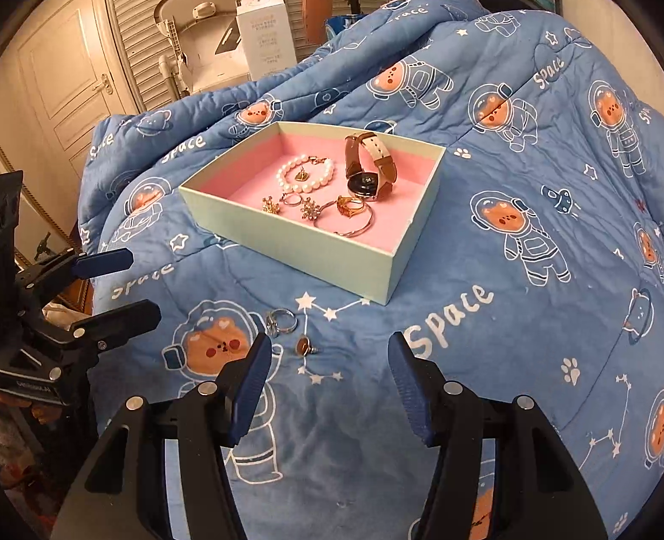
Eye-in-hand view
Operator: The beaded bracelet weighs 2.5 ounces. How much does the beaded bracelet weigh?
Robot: 2.5 ounces
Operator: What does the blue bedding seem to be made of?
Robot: Soft fabric
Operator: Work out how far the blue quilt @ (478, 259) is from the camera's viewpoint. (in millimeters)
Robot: 180
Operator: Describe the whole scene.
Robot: An open box with a pink inside sits on a rumpled blue quilt, holding a watch and several pieces of jewelry, while two more small pieces lie on the quilt in front of it. Black gripper jaws reach in from the bottom, and another black robotic gripper is at the left. A door, a slatted surface and a white box are in the background.
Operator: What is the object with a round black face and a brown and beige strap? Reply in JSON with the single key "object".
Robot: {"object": "wristwatch"}
